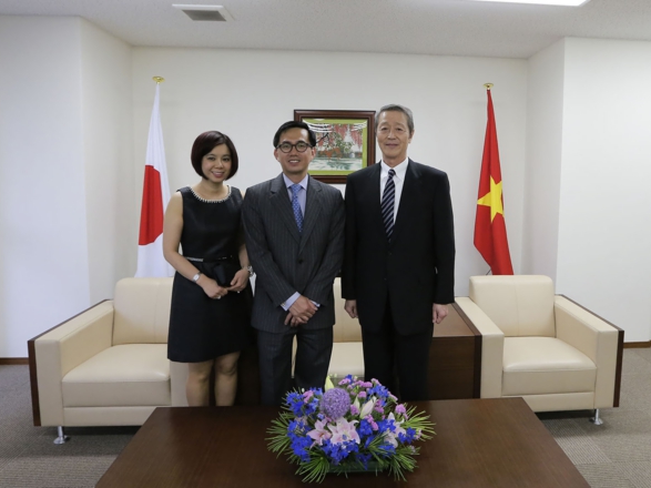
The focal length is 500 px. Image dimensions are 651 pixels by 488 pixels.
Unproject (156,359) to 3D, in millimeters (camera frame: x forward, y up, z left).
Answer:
(2795, -650, 945)

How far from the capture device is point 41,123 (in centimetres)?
354

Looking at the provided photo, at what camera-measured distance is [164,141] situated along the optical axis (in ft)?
14.2

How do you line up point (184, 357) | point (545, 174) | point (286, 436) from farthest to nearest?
point (545, 174) → point (184, 357) → point (286, 436)

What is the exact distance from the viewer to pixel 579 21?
11.7 ft

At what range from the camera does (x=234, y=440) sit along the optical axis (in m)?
1.79

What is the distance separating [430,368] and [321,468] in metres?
1.35

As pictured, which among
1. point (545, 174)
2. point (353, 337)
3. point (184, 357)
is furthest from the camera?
point (545, 174)

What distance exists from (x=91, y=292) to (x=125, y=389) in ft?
4.47

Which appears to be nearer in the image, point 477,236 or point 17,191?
point 17,191

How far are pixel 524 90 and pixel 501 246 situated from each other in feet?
4.79

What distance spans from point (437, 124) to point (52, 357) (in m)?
3.49

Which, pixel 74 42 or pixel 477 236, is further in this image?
pixel 477 236

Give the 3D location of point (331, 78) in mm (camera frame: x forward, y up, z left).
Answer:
(4354, 1436, -47)

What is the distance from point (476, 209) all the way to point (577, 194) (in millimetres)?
815

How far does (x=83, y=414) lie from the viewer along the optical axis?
103 inches

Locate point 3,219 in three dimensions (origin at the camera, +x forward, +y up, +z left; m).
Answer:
(3.62, 0.18, 2.35)

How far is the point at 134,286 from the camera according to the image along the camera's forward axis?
319cm

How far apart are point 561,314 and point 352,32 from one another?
98.5 inches

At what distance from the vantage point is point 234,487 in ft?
5.02

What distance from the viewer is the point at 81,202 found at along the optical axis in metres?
3.59

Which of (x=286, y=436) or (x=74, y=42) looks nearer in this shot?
(x=286, y=436)

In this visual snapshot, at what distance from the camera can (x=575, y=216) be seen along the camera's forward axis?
4067 mm
